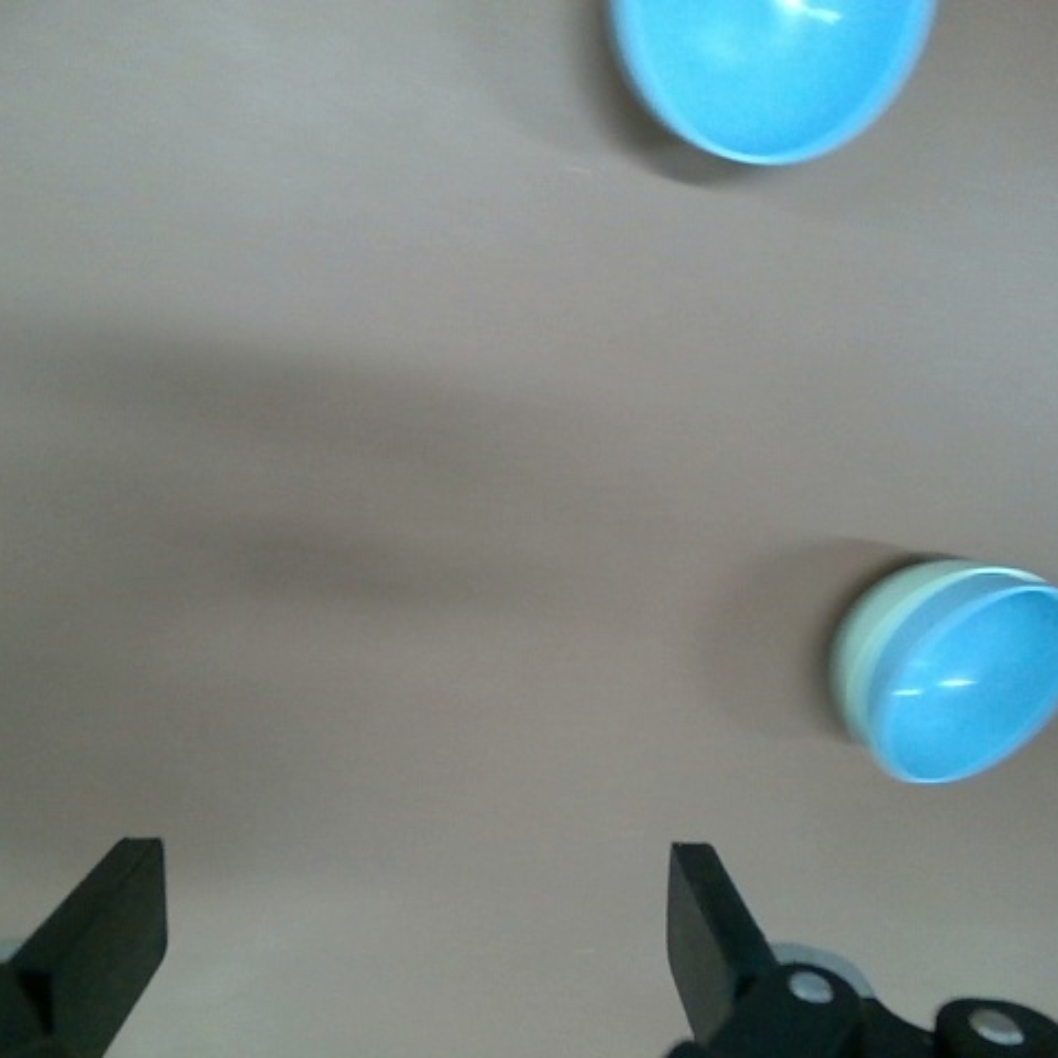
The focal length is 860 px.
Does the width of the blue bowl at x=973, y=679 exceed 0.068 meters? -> Yep.
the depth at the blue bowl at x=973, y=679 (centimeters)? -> 53
